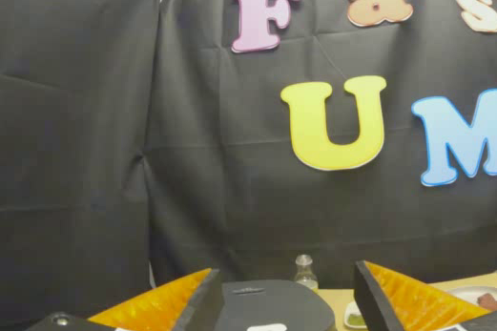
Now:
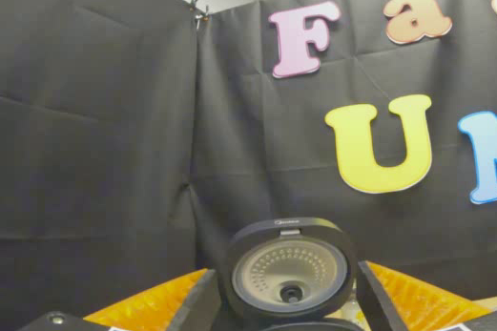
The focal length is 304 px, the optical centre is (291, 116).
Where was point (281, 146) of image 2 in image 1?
[236, 121]
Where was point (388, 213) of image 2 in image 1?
[340, 190]
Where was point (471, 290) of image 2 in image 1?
[423, 273]
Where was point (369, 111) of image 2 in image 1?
[324, 89]
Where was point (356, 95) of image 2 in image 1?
[312, 73]
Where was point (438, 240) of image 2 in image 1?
[388, 219]
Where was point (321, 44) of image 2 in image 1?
[282, 22]
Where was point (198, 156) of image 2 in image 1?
[153, 129]
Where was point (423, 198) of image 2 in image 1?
[374, 178]
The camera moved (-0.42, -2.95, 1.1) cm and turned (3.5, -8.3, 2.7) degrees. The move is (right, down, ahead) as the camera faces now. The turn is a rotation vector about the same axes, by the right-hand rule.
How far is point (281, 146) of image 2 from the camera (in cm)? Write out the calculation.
Same point in image 1: (236, 121)
Lens distortion: small
Without the rotation = (236, 121) rotated by (-3.5, 8.3, -2.7) degrees = (281, 141)
Shift in y = 141 - 146 = -5 px, too small to triangulate
Depth ≈ 104.6 cm
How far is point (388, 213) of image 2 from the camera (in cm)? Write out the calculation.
Same point in image 1: (340, 190)
Lens distortion: too large to triangulate
Depth ≈ 86.8 cm
